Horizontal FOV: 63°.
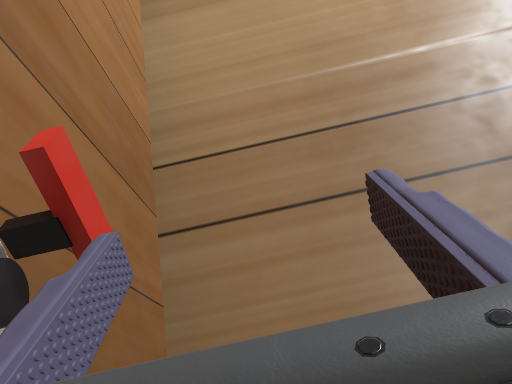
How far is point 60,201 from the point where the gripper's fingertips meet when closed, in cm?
10.9

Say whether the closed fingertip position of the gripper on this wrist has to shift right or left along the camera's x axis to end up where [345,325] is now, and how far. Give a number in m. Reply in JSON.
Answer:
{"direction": "right", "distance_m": 0.020}

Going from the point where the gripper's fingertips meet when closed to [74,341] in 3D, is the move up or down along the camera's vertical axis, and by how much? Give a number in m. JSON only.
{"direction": "down", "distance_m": 0.031}

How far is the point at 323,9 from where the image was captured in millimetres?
925

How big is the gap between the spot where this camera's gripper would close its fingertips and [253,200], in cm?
55.0

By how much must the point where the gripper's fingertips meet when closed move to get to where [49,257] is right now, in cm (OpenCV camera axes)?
(-15.7, 3.6, 13.8)

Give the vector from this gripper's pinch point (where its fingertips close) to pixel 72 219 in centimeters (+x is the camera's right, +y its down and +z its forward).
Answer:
(-9.7, 0.0, 4.5)

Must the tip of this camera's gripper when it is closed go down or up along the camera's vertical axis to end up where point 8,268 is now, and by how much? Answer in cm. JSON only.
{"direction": "down", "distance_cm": 2.1}

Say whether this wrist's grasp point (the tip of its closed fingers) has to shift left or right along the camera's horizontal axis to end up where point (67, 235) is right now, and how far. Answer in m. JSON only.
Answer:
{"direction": "left", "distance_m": 0.102}

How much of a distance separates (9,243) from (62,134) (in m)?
0.068

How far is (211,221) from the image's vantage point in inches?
28.64

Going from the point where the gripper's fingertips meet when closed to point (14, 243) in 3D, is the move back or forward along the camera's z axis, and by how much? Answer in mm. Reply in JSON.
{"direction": "forward", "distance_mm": 47}

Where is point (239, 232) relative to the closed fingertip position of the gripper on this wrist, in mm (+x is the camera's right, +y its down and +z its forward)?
(-24, 54, 526)

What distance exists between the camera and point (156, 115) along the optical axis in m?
0.851

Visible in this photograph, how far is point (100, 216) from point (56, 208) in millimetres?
34

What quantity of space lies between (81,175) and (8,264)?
2.57 inches

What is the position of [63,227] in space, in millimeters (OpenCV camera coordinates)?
(-108, 20, 231)

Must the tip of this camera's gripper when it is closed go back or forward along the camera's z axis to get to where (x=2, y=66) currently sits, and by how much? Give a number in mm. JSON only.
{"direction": "forward", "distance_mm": 133}

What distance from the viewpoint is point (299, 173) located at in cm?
74.8

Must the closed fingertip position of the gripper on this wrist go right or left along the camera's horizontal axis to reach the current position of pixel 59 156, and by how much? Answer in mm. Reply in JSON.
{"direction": "left", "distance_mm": 101}
